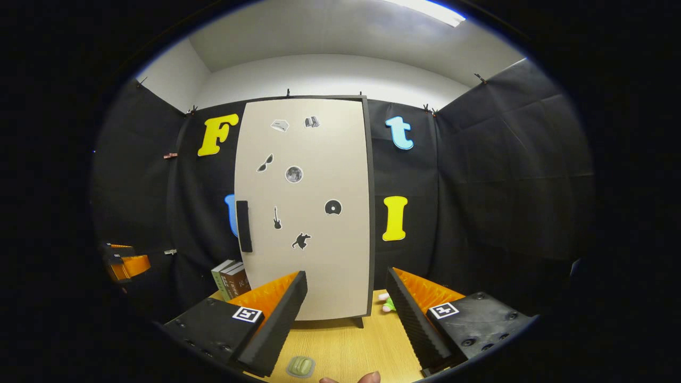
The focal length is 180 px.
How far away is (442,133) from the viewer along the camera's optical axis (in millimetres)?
1027

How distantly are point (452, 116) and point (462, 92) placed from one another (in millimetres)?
942

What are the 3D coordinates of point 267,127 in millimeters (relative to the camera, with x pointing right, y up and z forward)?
(-203, 210, 404)

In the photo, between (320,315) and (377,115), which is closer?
(320,315)

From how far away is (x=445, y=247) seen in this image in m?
0.952

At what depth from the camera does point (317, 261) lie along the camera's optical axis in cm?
42.4

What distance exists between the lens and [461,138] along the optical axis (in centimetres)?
83.2

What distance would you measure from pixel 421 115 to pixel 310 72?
0.969 m

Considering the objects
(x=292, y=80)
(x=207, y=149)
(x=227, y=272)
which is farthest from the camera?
(x=292, y=80)

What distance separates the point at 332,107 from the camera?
44.3cm

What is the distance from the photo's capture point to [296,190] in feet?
1.376

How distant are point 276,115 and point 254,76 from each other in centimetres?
106.5

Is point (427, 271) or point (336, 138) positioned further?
point (427, 271)

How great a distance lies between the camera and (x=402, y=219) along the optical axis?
1.028 metres

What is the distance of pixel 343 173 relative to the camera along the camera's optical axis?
444 millimetres

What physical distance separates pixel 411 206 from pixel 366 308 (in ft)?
2.557

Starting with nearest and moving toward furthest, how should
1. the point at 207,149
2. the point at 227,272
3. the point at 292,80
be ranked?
the point at 227,272 < the point at 207,149 < the point at 292,80

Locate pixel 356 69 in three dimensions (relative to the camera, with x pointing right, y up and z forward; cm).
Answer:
(12.5, 119.8, 105.6)

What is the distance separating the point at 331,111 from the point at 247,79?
3.636 feet

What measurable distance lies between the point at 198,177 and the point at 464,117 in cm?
173.3

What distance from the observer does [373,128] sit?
1.007 meters

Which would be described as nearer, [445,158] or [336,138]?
[336,138]

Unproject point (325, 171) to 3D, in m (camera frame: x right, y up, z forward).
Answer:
(-0.040, 0.070, 0.435)
